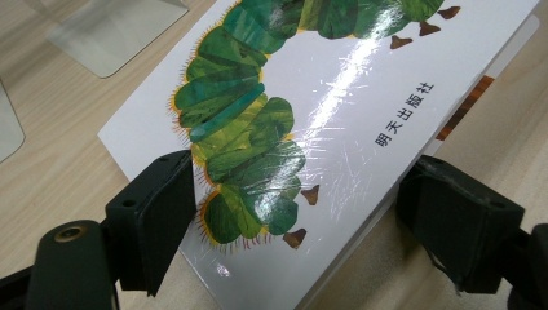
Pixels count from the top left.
- depth of pixel column 246, row 204
- Roughly 8.8 cm.
- depth of pixel column 341, row 242
- Roughly 7.9 cm.
- depth of pixel column 29, row 140
- Roughly 18.1 cm.
- depth of pixel column 23, row 141
- Roughly 18.2 cm.
- depth of pixel column 421, row 287
- Roughly 8.9 cm.
